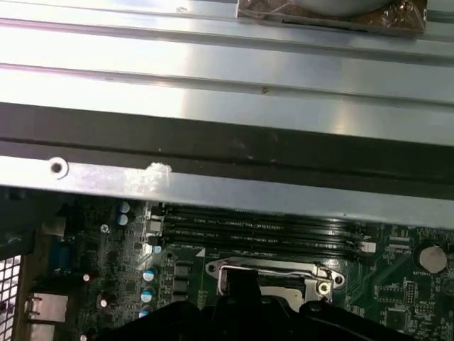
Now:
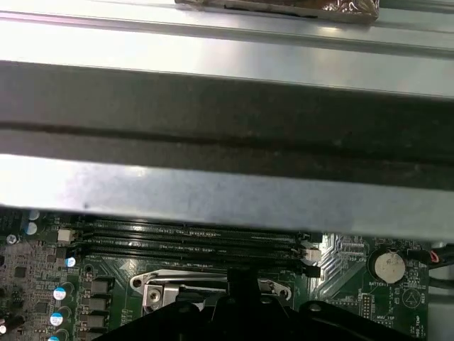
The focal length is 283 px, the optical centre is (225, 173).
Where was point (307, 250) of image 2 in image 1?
[363, 242]
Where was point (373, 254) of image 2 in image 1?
[418, 247]
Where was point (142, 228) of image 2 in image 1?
[216, 221]
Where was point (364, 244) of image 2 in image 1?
[410, 238]
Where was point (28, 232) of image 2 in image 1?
[120, 223]
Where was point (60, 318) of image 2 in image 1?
[149, 296]
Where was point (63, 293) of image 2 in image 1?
[151, 275]
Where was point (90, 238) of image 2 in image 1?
[171, 229]
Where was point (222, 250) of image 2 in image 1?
[285, 241]
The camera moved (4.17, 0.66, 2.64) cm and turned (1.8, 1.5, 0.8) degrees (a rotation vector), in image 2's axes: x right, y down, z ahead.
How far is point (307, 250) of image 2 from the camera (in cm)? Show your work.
In image 1: (363, 242)
Lens distortion: small
Without the rotation = (363, 242) rotated by (-1.8, -1.5, -0.8) degrees = (356, 249)
Disparity in x = 356 - 307 = 49 px
Pixels from centre = 356 - 225 = 131 px
Depth = (focal length * move right - pixels from centre * move ahead) / disparity = (283 * 4.17 - 131 * 2.64) / 49 = (1180.11 - 345.84) / 49 = 834.27 / 49 = 17.0 cm
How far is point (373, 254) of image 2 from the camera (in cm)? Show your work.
In image 1: (418, 247)
Lens distortion: small
Without the rotation = (418, 247) rotated by (-1.8, -1.5, -0.8) degrees = (410, 253)
Disparity in x = 410 - 373 = 37 px
Pixels from centre = 410 - 225 = 185 px
Depth = (focal length * move right - pixels from centre * move ahead) / disparity = (283 * 4.17 - 185 * 2.64) / 37 = (1180.11 - 488.4) / 37 = 691.71 / 37 = 18.7 cm
